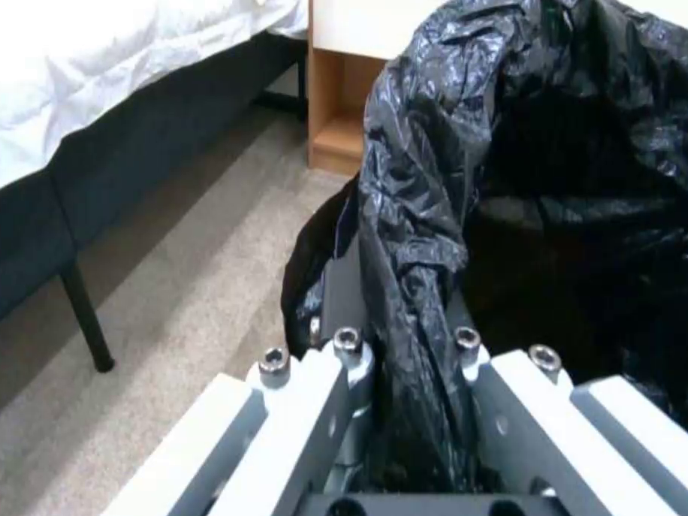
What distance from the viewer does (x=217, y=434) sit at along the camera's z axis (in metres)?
0.076

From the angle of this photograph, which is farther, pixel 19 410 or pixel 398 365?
pixel 19 410

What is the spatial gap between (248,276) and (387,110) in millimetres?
735

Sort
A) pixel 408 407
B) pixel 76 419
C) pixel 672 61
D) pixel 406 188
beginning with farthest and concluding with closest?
pixel 76 419, pixel 672 61, pixel 406 188, pixel 408 407

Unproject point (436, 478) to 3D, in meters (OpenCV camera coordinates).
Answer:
(0.023, 0.041, 0.090)

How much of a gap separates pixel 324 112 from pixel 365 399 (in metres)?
1.131

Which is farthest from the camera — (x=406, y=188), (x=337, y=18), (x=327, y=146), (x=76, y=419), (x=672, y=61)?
(x=327, y=146)

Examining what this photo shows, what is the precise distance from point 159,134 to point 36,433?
0.406 metres

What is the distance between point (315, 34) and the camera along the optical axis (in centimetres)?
97.2

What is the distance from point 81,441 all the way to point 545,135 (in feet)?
2.244

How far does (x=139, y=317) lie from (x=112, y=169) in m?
0.252

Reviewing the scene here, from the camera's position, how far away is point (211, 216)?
0.961 metres

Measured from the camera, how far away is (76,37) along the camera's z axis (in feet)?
1.379

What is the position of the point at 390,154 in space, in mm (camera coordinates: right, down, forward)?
(15, -25, 119)

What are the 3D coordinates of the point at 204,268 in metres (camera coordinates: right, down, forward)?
(-0.313, 0.017, 0.831)

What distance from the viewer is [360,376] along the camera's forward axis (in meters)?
0.097

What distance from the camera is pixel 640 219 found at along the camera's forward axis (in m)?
0.171

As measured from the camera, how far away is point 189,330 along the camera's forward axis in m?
0.714

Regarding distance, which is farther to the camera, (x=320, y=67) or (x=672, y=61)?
(x=320, y=67)

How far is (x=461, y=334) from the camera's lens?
0.100 m

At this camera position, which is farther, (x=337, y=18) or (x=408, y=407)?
(x=337, y=18)

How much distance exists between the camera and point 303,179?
3.618 ft

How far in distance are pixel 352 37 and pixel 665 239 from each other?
2.918 ft
